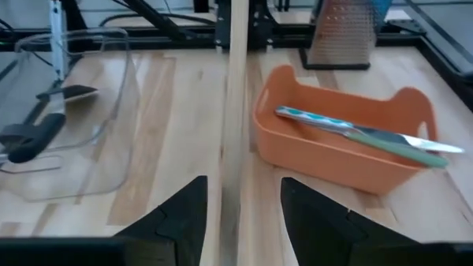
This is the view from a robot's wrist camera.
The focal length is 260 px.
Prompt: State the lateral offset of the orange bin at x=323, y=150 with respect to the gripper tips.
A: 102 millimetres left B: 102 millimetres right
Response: B

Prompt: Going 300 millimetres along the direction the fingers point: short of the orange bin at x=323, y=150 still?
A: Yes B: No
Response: B

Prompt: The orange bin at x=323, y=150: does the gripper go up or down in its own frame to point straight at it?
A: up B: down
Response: B

